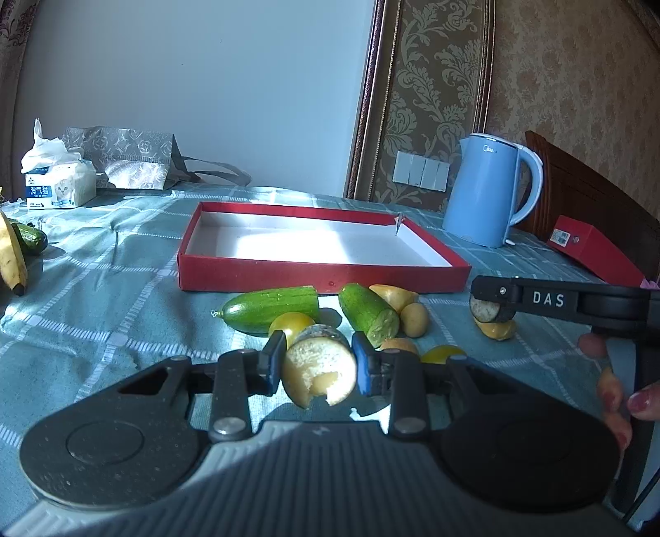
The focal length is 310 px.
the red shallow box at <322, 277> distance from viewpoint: 10.9 inches
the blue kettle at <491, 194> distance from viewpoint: 21.8 inches
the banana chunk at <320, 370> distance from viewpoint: 4.5 inches
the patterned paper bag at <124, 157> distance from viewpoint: 20.0 inches
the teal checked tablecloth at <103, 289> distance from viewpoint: 8.8 inches
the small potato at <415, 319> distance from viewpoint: 9.5 inches
